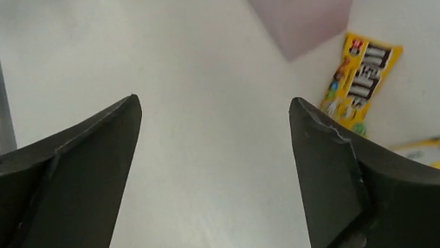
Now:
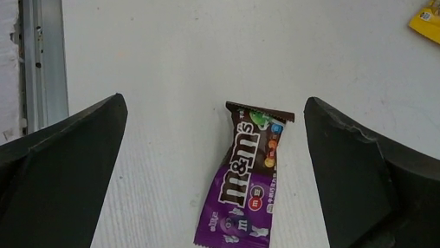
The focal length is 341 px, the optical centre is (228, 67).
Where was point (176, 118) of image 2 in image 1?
out of view
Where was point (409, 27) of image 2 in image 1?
hidden
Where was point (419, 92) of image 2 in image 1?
hidden
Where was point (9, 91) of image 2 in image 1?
out of view
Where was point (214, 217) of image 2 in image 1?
out of view
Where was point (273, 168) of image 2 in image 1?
out of view
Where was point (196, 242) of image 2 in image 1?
out of view
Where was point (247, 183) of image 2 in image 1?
out of view
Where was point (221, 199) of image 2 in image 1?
out of view
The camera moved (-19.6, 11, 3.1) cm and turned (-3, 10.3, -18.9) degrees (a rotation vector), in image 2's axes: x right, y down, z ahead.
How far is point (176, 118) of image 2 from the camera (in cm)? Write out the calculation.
Match in image 1: out of view, so can't triangulate
Depth by eye ≈ 31.8 cm
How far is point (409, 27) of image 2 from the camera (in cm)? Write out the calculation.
Match in image 1: hidden, so can't triangulate
Depth by eye ≈ 36.0 cm
